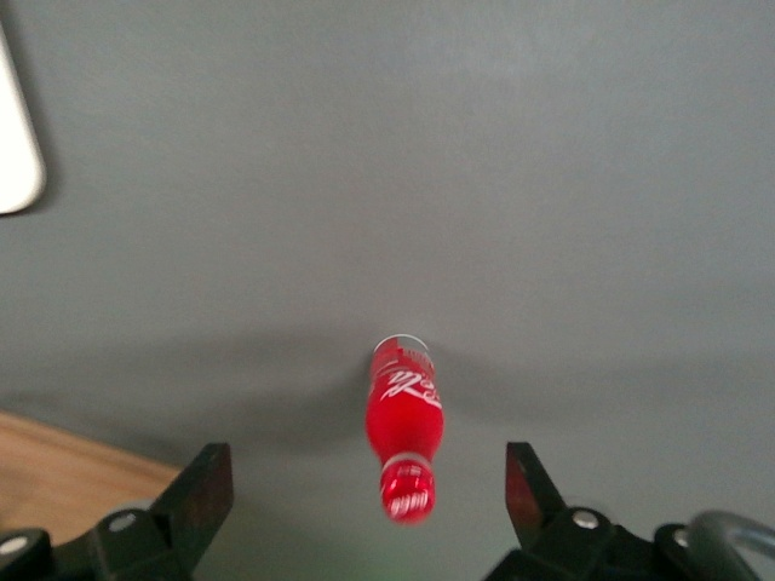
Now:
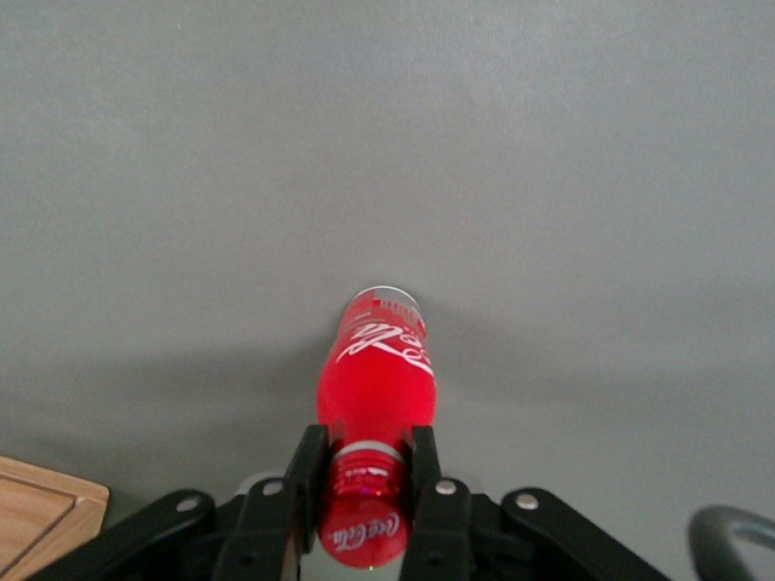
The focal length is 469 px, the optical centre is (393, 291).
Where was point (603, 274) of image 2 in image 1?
[569, 327]
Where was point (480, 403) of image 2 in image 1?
[472, 421]
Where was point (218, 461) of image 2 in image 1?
[272, 459]
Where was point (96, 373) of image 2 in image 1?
[184, 391]
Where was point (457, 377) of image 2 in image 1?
[456, 400]
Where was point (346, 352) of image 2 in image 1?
[386, 395]
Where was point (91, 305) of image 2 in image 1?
[183, 341]
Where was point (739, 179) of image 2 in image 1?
[673, 259]
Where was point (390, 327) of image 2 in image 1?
[413, 374]
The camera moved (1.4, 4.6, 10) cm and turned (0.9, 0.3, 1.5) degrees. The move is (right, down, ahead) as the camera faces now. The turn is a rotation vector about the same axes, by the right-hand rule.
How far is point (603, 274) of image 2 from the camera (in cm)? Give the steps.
Match in image 1: (569, 327)
Lens distortion: small
Corrected for the turn = (569, 327) rotated by (-0.9, -0.3, -1.5) degrees = (567, 330)
Shift in y = 330 - 274 = 56 px
Pixels from centre = 330 - 291 = 39 px
Depth = (focal length · move down - pixels from centre · move ahead) / shift = (469 · 4.6 - 39 · 10) / 56 = (2157.4 - 390) / 56 = 1767.4 / 56 = 31.6 cm
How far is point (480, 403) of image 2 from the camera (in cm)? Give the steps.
Match in image 1: (472, 421)
Lens distortion: small
Corrected for the turn = (472, 421) rotated by (-0.9, -0.3, -1.5) degrees = (473, 427)
Shift in y = 427 - 403 = 24 px
Pixels from centre = 427 - 291 = 136 px
Depth = (focal length · move down - pixels from centre · move ahead) / shift = (469 · 4.6 - 136 · 10) / 24 = (2157.4 - 1360) / 24 = 797.4 / 24 = 33.2 cm
